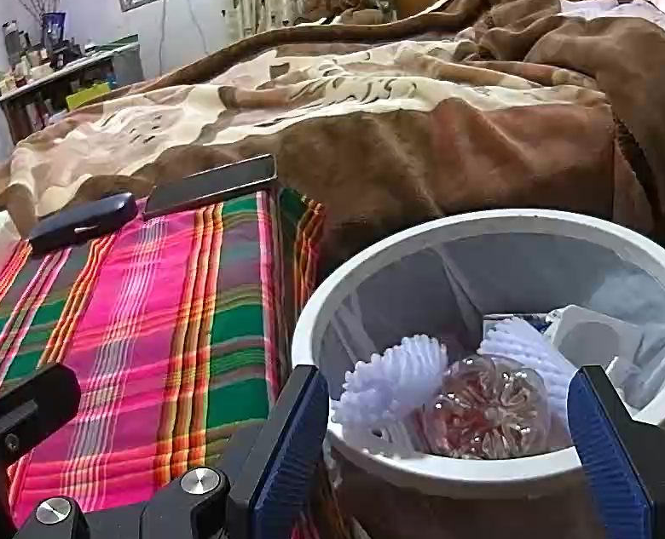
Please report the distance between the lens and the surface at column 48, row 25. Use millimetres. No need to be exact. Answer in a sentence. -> The depth of the surface at column 48, row 25 is 2376 millimeters.
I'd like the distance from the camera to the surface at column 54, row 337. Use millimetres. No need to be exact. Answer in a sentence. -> The distance from the camera to the surface at column 54, row 337 is 389 millimeters.
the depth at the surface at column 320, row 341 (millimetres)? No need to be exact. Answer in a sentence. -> Relative to the camera, the surface at column 320, row 341 sits at a depth of 311 millimeters.
